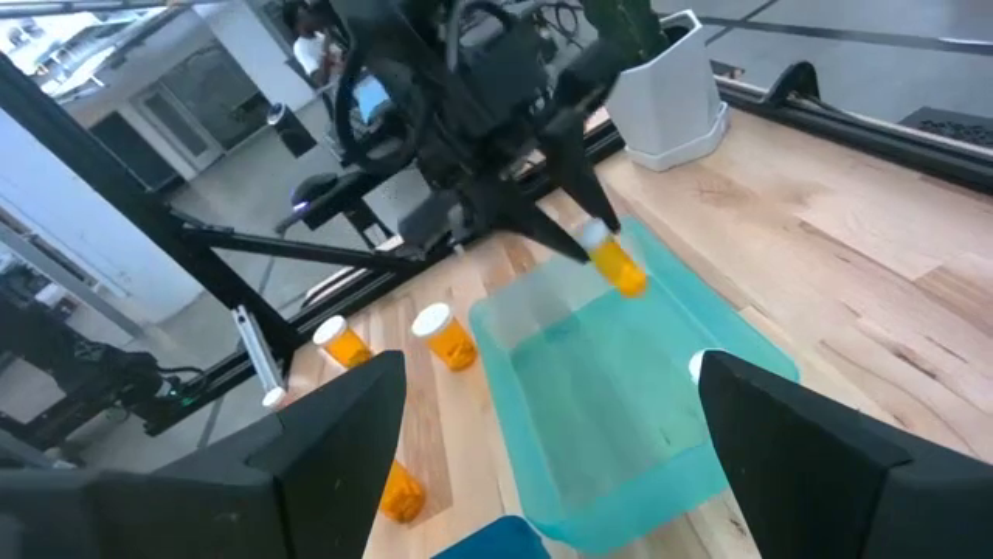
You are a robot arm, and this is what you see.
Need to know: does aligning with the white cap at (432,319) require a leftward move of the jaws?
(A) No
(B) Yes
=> (B) Yes
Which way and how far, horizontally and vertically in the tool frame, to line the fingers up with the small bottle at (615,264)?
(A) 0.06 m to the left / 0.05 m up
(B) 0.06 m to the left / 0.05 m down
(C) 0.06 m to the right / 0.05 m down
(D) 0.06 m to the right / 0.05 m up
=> (C) 0.06 m to the right / 0.05 m down
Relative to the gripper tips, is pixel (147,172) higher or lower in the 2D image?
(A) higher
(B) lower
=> (A) higher
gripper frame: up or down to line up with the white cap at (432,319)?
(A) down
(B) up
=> (A) down
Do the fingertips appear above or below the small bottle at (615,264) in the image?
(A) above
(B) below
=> (B) below
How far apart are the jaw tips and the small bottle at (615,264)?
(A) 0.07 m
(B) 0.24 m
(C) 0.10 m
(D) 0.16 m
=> (B) 0.24 m
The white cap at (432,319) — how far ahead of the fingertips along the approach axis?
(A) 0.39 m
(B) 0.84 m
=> (A) 0.39 m
